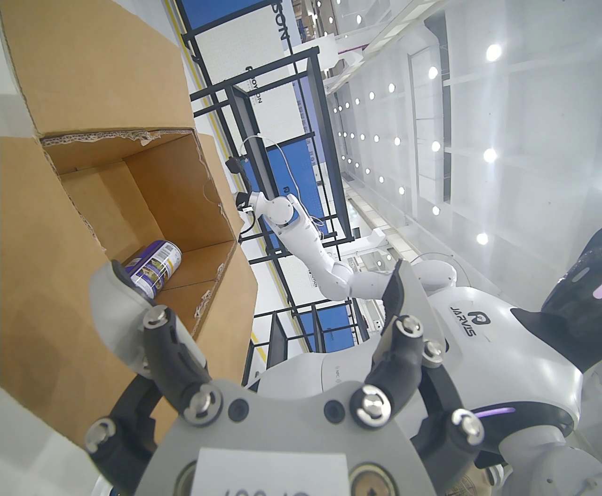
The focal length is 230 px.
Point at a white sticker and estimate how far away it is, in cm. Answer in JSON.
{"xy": [224, 472], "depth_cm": 4.8}
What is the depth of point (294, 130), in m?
2.780
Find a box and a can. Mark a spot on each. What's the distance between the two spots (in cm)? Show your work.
Box: pixel (118, 171), depth ≈ 39.9 cm
Can: pixel (151, 267), depth ≈ 35.0 cm
Gap across the image ≈ 19.9 cm
Depth gap = 39.9 − 35.0 = 4.9 cm
Distance = √(gap across the image² + depth gap²) = √(19.9² + 4.9²) = 20.5 cm
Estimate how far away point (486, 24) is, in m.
2.989
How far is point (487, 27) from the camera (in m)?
2.998
